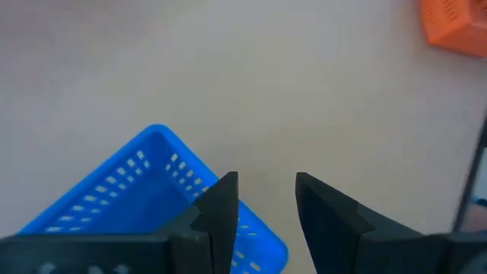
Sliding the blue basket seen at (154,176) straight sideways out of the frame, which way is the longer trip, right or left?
Right

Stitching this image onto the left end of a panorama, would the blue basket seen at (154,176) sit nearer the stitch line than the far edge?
No

